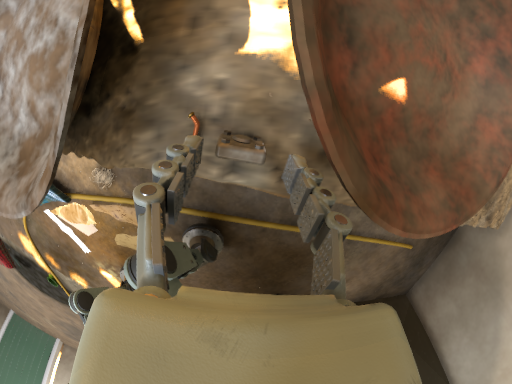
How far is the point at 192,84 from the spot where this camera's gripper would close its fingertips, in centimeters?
9.6

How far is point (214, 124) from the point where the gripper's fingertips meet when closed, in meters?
0.074

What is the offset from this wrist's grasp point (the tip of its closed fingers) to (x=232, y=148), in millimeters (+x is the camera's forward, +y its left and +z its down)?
(15, 11, -17)

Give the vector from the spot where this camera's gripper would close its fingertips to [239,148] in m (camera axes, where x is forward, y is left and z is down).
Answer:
(0.016, 0.005, -0.017)

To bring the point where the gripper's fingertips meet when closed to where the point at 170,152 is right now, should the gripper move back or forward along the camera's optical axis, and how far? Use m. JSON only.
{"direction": "back", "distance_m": 0.029}

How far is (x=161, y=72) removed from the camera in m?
0.163

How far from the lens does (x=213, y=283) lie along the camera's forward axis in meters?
0.555

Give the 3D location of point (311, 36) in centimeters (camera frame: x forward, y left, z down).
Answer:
(8.5, -2.8, -7.9)

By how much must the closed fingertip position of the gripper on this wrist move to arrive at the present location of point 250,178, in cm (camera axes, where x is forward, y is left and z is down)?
(7.4, -0.2, 0.3)

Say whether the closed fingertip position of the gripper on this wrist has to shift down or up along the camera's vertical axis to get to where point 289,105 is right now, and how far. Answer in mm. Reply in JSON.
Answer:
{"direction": "up", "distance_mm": 65}

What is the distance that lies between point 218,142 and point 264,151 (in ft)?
0.124

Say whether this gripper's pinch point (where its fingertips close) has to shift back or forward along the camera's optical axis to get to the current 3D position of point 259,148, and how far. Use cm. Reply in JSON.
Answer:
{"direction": "forward", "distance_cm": 2.0}

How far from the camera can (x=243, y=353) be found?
0.032m

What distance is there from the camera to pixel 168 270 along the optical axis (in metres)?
0.253

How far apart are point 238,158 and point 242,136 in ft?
0.083

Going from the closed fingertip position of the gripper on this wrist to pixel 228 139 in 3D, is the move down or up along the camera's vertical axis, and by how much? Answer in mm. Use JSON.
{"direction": "up", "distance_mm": 25}

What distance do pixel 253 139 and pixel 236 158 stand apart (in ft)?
0.116

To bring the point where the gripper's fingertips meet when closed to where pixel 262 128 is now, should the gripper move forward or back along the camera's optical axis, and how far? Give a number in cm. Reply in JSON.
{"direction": "forward", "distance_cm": 4.8}

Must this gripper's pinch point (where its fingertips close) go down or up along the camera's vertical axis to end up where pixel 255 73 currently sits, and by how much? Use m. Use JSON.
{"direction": "up", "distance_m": 0.088}

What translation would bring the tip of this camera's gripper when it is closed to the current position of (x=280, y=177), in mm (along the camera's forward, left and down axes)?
(81, -35, 1)
